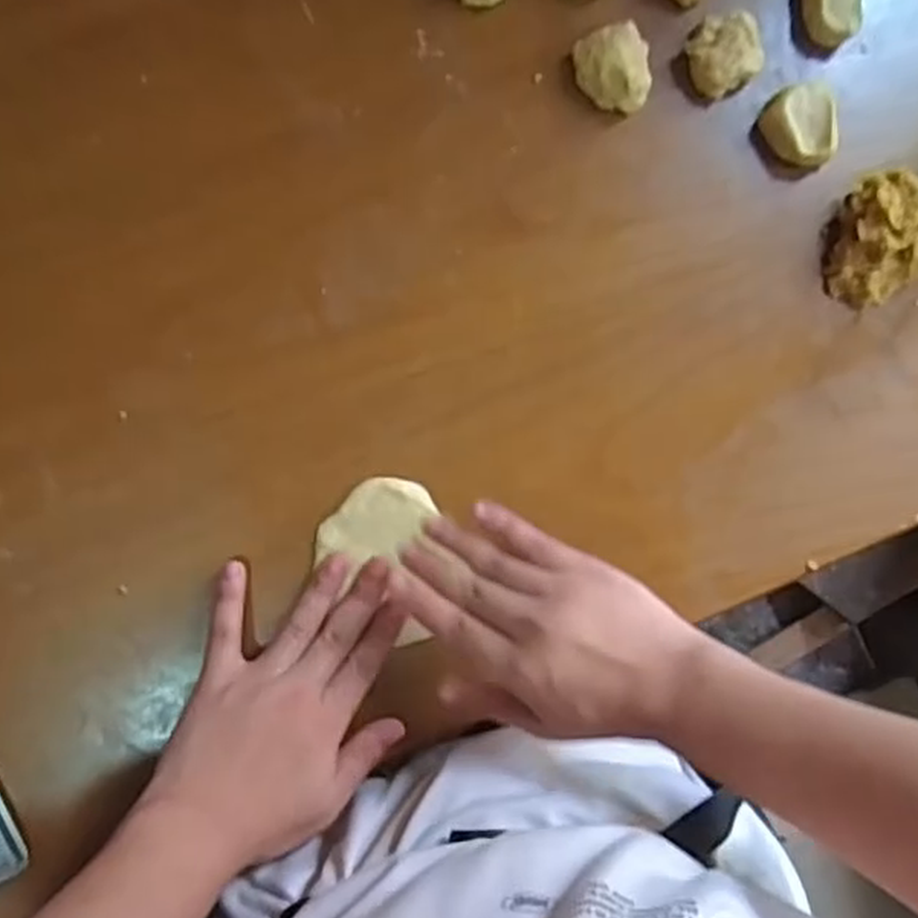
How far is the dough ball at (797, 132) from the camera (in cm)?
55.5
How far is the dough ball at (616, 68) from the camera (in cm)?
53.3
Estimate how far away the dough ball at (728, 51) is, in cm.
54.5
